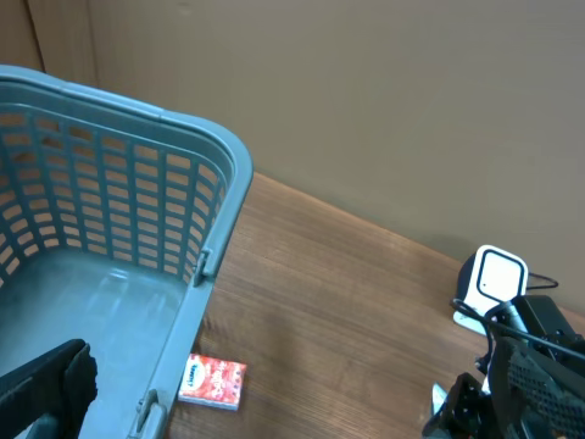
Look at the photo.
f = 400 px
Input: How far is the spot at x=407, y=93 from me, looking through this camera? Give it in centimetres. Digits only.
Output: 59
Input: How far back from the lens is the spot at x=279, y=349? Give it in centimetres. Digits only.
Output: 55
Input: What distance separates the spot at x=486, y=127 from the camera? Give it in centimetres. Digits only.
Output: 58
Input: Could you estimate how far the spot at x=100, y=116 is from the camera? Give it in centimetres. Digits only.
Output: 39
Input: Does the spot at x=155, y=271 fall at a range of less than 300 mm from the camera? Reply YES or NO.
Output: NO
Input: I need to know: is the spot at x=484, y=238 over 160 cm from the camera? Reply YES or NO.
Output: NO
